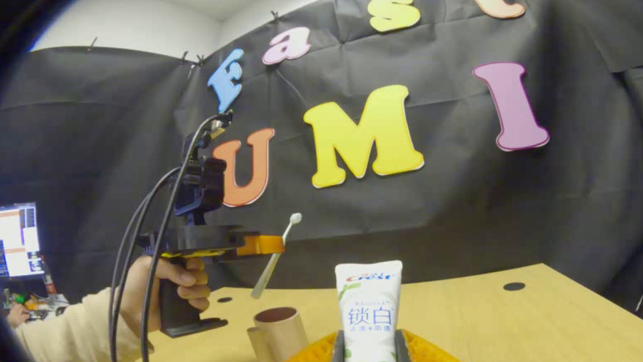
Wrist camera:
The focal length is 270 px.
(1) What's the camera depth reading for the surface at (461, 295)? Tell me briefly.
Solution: I'd say 0.487m.
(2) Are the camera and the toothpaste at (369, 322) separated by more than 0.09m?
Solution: yes
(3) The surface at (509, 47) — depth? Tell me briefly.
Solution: It's 0.581m away.
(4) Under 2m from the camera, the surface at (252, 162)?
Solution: yes
